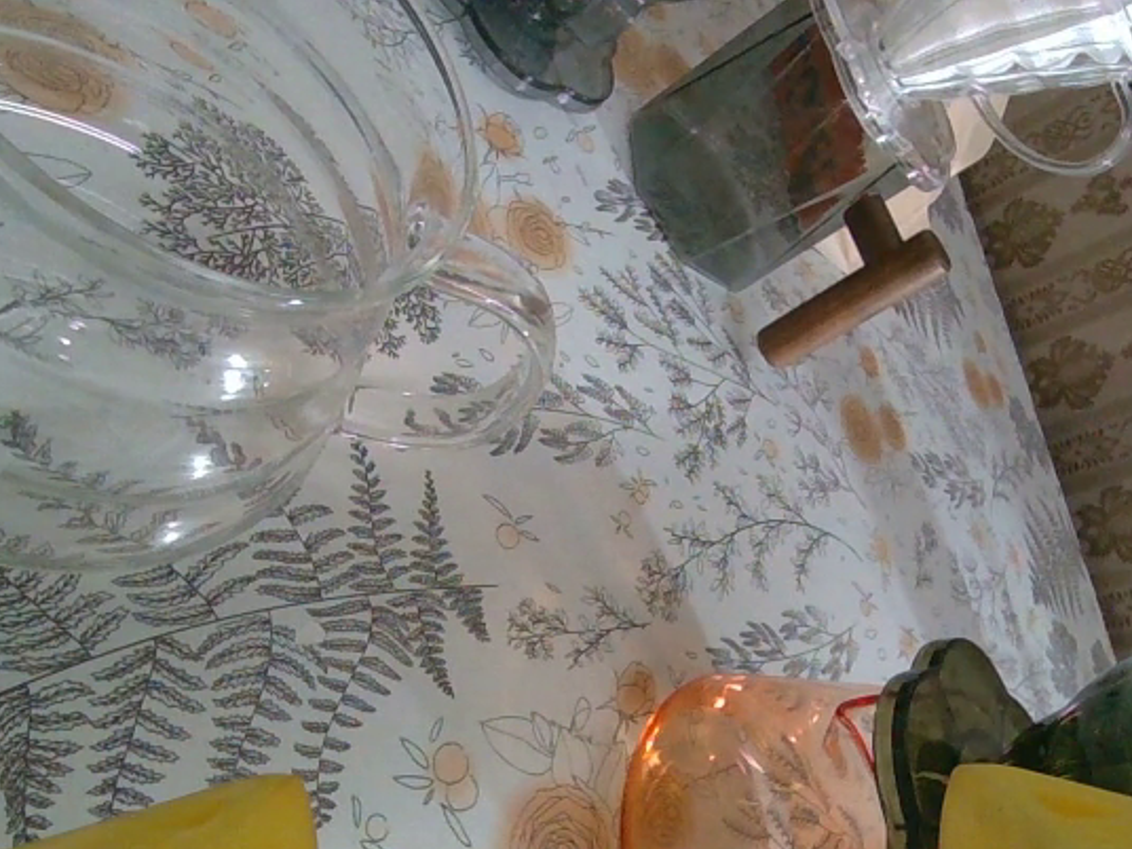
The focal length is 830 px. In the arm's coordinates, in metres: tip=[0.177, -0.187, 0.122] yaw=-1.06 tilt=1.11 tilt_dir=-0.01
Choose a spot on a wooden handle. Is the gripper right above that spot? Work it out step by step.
Wooden handle: at (852, 294)
Going straight down, the gripper lands at: (232, 845)
Offset right in the image ≈ 0.180 m
Offset up in the image ≈ 0.204 m
Image right, in the arm's axes = (cos(yaw), sin(yaw)) = (cos(-1.06), sin(-1.06)) = (0.489, -0.872)
Image up, in the arm's axes = (-sin(yaw), cos(yaw)) = (0.872, 0.489)
Move = offset right × image right + offset up × image up = 0.180 × (0.489, -0.872) + 0.204 × (0.872, 0.489) = (0.266, -0.057) m
Goal = tip + move = (0.177, -0.187) + (0.266, -0.057) = (0.443, -0.244) m
Distance to move = √(0.266² + (-0.057)²) = 0.272 m
Lined up (within 0.02 m)? 0.272 ≥ 0.02, so no
